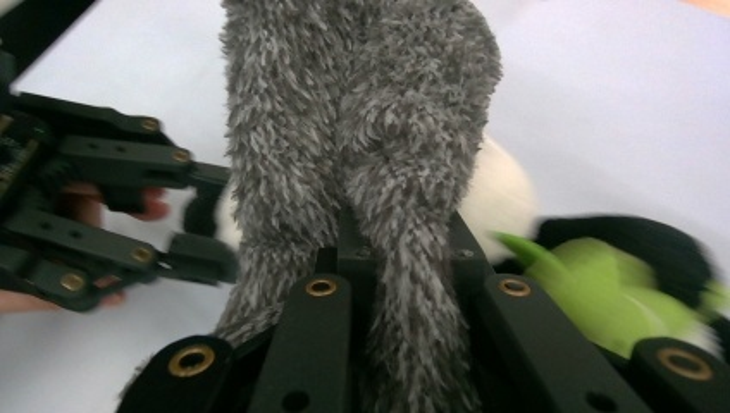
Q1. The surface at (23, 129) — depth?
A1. 6.9 inches.

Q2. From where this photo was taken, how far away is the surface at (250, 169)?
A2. 3.9 inches.

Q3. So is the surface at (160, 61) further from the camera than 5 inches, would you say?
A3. Yep.

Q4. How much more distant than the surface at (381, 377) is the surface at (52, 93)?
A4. 9.8 inches.

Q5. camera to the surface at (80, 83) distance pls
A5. 12.4 inches.

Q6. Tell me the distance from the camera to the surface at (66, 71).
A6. 12.8 inches.

